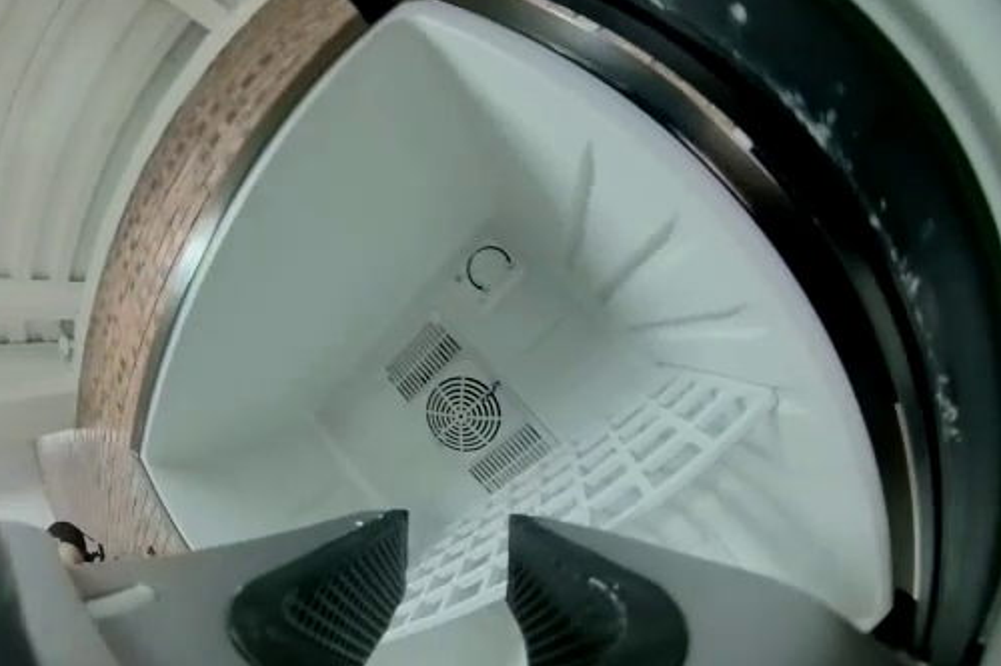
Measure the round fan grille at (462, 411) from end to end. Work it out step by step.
Actual span ≈ 8.1 cm
Endpoints: (462, 377), (462, 451)
Span in the image = 451 - 377 = 74 px
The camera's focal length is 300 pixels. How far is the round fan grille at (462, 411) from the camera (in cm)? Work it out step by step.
Distance = focal length * actual span / span in the image = 300 * 8.1 / 74 = 32.8 cm
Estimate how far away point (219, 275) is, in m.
0.138
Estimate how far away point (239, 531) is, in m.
0.214
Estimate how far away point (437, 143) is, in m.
0.163
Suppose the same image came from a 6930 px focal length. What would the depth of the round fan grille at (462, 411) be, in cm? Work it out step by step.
Distance = focal length * actual span / span in the image = 6930 * 8.1 / 74 = 758.6 cm
